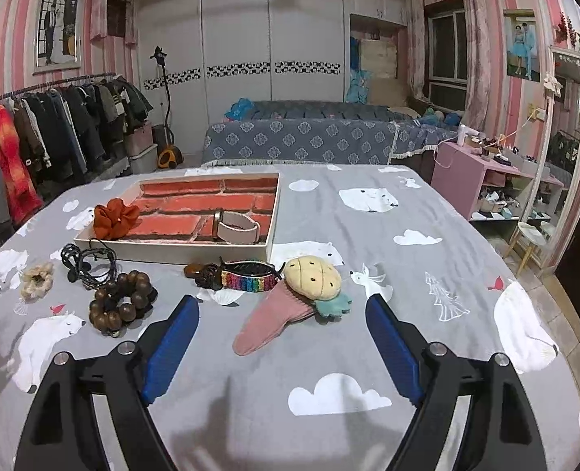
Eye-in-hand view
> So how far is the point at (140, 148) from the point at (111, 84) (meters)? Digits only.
0.964
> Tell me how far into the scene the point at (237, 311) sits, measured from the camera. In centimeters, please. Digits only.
24.6
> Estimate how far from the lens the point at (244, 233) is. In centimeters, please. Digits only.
32.2
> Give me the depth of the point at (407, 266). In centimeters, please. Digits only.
29.2
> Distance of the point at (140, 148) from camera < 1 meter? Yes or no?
no
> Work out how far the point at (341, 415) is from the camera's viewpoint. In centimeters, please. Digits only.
15.3
